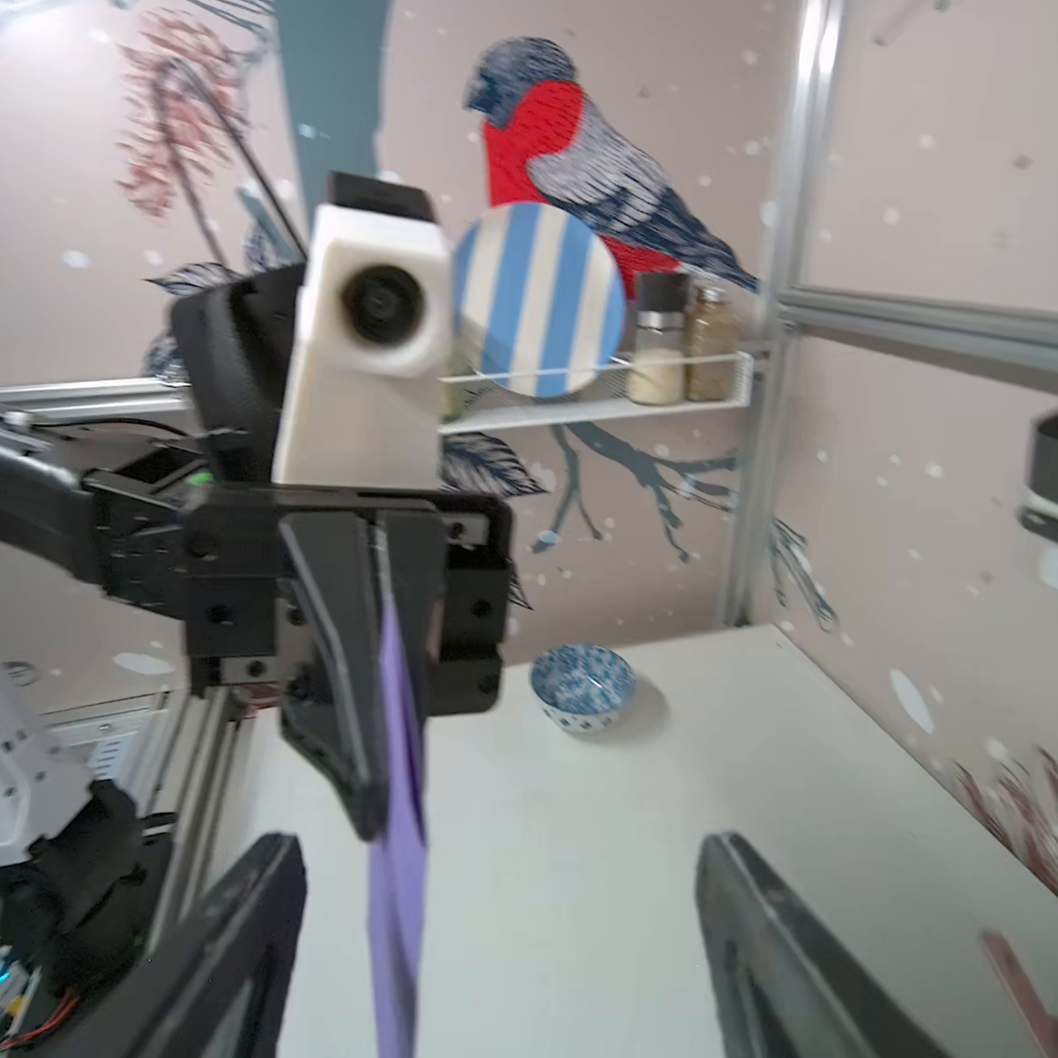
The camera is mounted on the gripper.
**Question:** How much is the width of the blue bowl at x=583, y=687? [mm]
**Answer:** 110 millimetres

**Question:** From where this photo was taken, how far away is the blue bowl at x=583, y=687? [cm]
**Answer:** 72.1 centimetres

